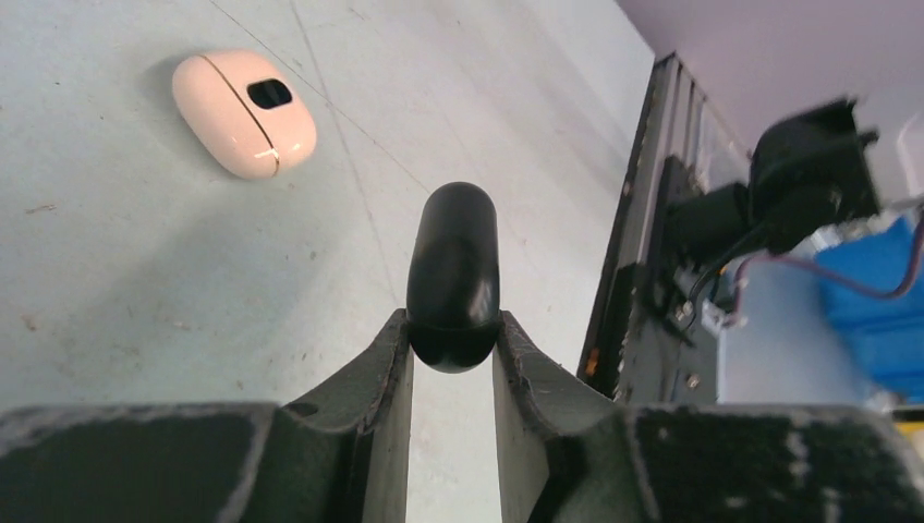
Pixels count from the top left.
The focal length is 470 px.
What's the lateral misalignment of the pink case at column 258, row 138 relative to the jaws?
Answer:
left: 77 mm
